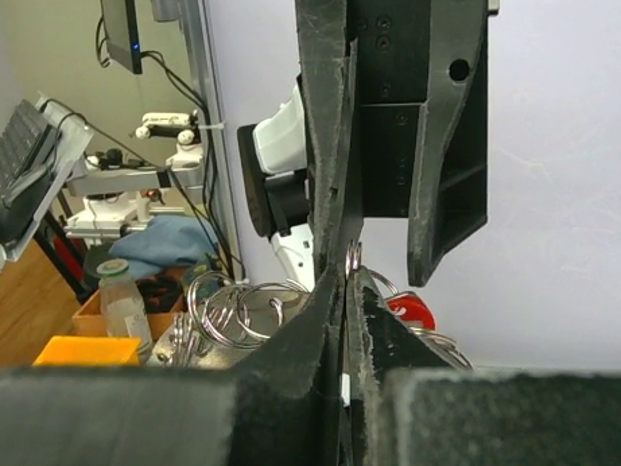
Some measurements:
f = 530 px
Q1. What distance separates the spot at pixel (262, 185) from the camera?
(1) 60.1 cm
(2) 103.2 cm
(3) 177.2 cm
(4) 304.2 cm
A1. (1)

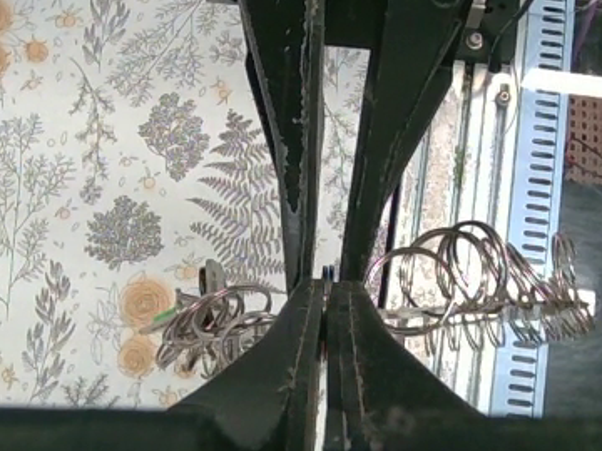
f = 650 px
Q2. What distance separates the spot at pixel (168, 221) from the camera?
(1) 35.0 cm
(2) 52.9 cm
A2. (2)

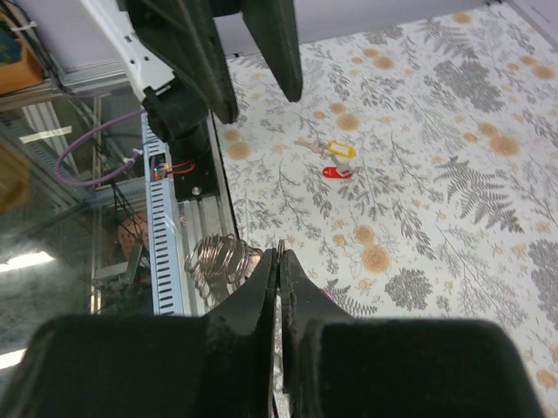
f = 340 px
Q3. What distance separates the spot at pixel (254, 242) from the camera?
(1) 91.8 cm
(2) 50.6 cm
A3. (2)

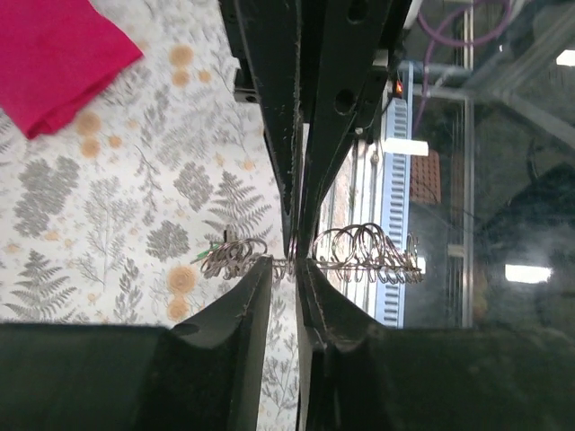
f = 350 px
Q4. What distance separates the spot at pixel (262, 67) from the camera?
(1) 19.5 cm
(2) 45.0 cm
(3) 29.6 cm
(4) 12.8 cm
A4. (4)

